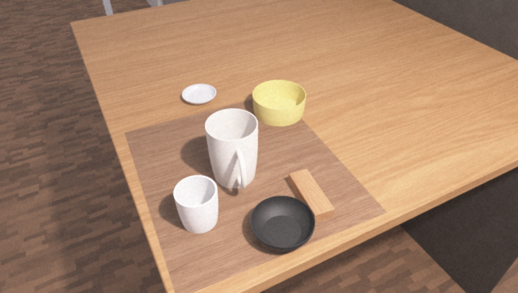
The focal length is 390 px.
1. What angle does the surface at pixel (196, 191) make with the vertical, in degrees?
approximately 3 deg
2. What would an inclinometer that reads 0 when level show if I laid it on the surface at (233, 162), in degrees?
approximately 88 deg
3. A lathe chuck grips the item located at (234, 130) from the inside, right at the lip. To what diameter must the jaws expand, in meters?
approximately 0.087 meters
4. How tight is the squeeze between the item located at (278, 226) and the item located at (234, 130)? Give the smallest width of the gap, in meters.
approximately 0.037 meters
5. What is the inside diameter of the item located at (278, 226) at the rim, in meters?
approximately 0.101 meters
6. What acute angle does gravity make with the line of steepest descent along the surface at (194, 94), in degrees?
approximately 89 deg
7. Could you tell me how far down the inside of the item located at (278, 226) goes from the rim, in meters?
approximately 0.028 meters
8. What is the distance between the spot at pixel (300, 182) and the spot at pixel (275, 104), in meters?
approximately 0.274 meters
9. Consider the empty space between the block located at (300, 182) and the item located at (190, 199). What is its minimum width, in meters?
approximately 0.143 meters
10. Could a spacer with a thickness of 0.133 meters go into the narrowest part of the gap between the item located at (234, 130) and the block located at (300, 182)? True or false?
false
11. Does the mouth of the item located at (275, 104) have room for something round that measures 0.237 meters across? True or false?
false
